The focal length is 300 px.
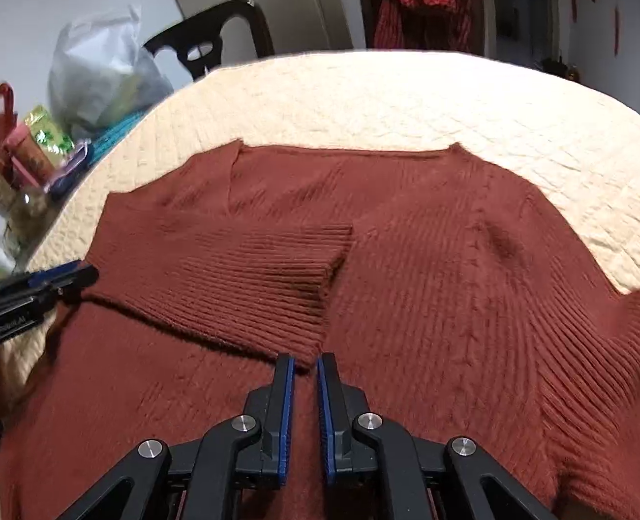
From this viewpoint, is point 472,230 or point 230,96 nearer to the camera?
point 472,230

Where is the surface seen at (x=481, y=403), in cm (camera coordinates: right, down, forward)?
(5.6, 4.7, 8.3)

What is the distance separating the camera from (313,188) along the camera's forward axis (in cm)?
17.7

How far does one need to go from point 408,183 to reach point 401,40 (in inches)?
32.77

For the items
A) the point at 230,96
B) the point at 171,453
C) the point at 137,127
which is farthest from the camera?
the point at 137,127

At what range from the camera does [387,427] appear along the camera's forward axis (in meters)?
0.069

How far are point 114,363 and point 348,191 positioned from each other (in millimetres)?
163

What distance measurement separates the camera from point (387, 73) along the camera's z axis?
0.298m

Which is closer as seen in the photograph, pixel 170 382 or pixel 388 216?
pixel 170 382

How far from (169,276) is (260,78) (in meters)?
0.377

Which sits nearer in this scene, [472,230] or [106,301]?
[472,230]

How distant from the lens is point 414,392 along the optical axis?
93 mm

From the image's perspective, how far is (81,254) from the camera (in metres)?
0.220

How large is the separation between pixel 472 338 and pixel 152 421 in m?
0.138

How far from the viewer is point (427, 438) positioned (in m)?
0.082

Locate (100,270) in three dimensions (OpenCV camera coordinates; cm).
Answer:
(-16.5, 0.5, 18.4)

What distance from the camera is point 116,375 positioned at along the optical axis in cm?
12.4

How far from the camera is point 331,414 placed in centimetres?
7.6

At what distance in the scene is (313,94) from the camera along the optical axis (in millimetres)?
294

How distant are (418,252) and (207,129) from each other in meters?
0.285

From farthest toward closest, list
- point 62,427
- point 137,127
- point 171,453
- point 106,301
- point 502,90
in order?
point 137,127 > point 502,90 > point 106,301 > point 62,427 > point 171,453

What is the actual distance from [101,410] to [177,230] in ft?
0.404

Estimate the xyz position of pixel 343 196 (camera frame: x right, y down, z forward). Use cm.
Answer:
(1.3, -3.6, 16.8)
